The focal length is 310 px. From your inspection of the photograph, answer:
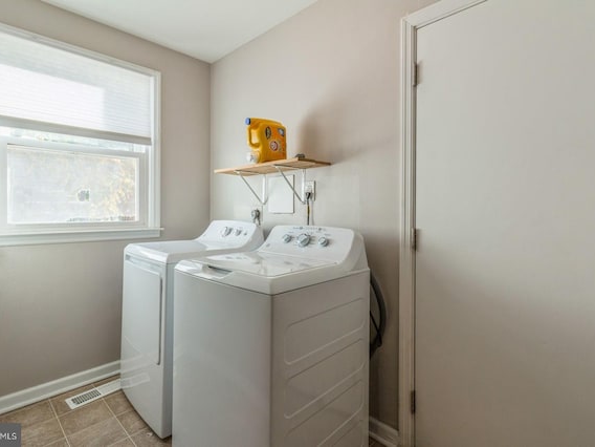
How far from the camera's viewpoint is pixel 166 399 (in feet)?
5.09

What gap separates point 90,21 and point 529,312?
2.99 metres

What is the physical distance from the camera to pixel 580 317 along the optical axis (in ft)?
3.65

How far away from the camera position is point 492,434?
129cm

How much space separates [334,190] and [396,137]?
1.46ft

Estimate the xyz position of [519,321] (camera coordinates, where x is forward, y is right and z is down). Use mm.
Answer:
(1238, 860, 381)

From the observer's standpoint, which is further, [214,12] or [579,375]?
[214,12]

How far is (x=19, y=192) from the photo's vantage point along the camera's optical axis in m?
1.81

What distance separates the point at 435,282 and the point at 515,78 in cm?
89

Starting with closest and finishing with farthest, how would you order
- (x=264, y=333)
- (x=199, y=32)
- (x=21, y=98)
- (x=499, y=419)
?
(x=264, y=333) < (x=499, y=419) < (x=21, y=98) < (x=199, y=32)

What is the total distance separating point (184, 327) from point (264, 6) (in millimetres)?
1948

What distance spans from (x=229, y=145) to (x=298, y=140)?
776 mm

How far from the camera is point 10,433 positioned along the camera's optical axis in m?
1.52

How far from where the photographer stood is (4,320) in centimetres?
176

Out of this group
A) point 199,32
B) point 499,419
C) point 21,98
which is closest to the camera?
point 499,419

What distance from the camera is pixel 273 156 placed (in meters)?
1.86

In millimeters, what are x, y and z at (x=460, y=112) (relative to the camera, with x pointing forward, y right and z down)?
(1376, 708, -482)

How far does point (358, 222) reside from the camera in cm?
172

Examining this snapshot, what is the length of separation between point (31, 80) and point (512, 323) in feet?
9.38

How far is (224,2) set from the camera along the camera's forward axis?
6.22 feet

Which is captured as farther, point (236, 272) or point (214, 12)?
point (214, 12)

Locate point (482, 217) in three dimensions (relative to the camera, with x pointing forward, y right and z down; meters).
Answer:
(1.32, 0.77, -0.02)
